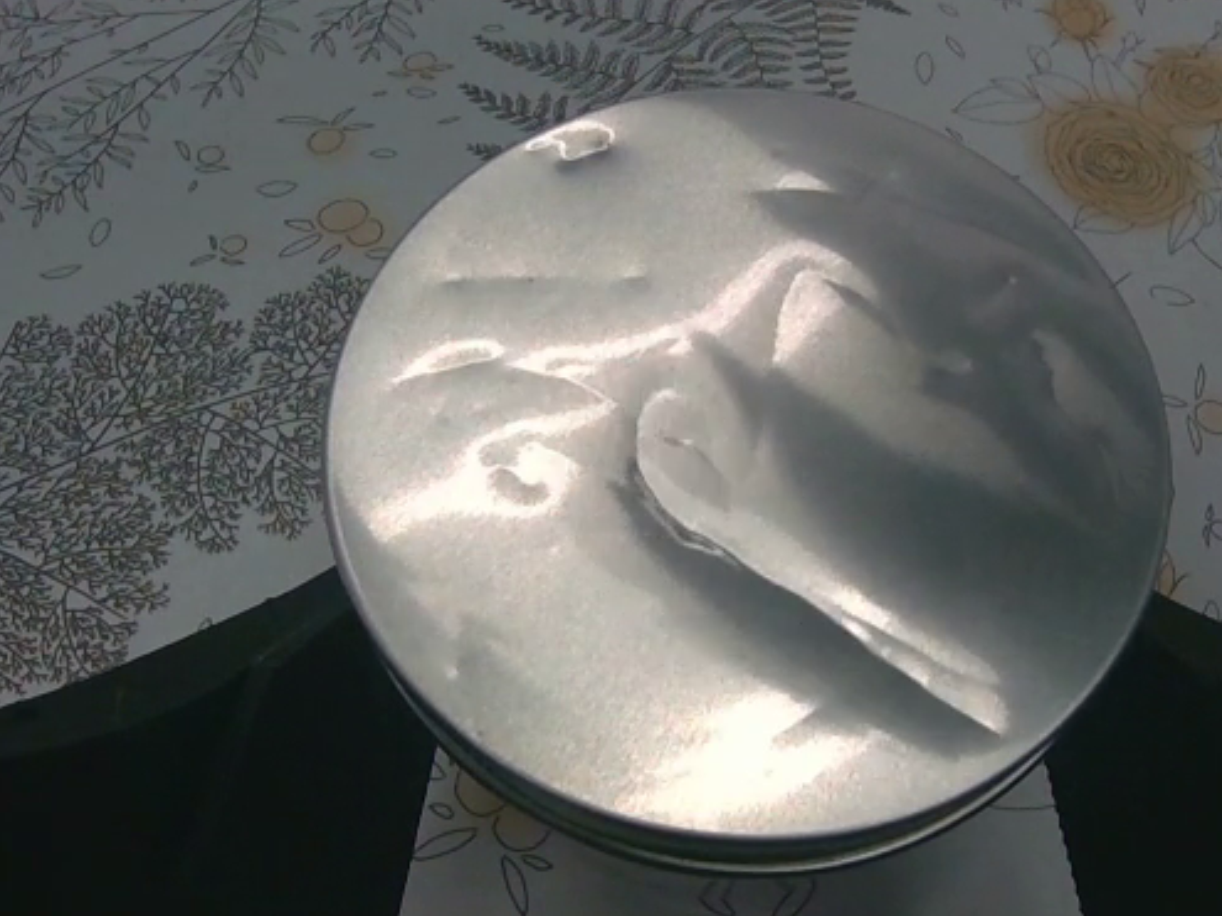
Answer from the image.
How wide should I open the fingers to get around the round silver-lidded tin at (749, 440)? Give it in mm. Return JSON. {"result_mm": 80}
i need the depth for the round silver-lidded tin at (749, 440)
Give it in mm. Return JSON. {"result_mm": 92}
